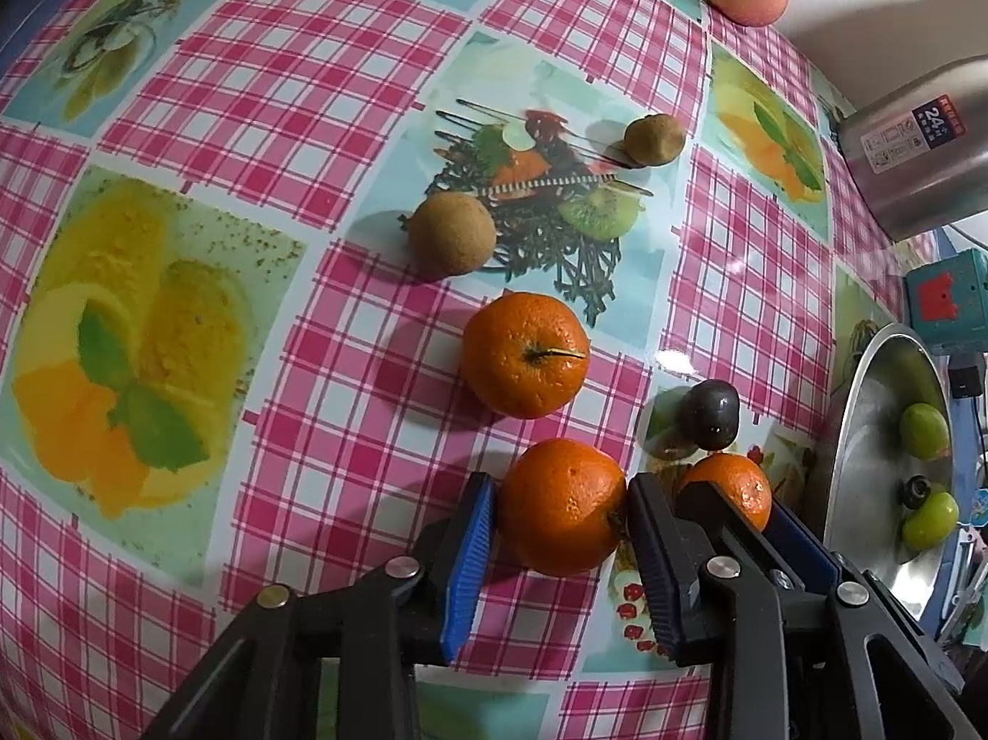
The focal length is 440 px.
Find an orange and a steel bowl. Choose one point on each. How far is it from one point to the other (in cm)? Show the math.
Orange: at (558, 502), depth ≈ 10.7 cm
Steel bowl: at (854, 512), depth ≈ 21.8 cm
Difference in the image plane ≈ 19.3 cm
Depth difference = 21.8 - 10.7 = 11.1 cm
Distance = sqrt(difference in the image plane^2 + depth difference^2) = sqrt(19.3^2 + 11.1^2) = 22.3 cm
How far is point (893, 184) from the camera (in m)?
0.26
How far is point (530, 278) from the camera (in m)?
0.15
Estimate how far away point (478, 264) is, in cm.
12.9
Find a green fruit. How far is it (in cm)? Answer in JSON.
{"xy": [926, 440], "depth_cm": 22.9}
